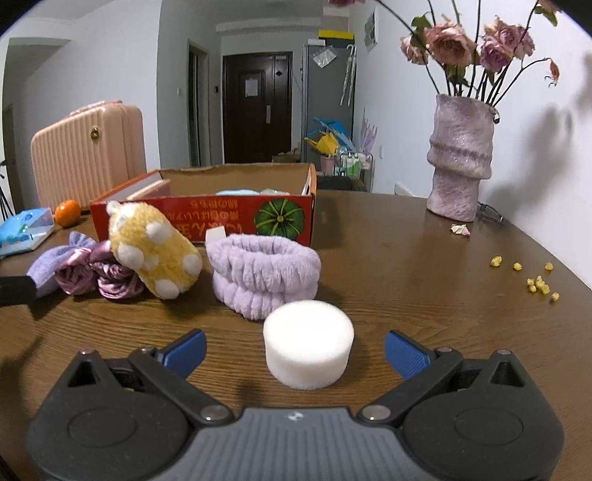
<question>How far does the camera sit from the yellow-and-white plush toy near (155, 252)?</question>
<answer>approximately 203 mm</answer>
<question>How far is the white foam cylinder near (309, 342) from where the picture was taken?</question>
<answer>approximately 164 mm</answer>
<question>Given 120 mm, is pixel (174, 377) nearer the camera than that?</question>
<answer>yes</answer>
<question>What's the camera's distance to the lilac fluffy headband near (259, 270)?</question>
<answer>approximately 210 mm</answer>
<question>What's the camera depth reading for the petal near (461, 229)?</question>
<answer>approximately 405 mm</answer>
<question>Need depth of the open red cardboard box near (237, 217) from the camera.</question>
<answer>approximately 319 mm</answer>
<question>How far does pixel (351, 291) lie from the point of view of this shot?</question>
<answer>approximately 270 mm</answer>
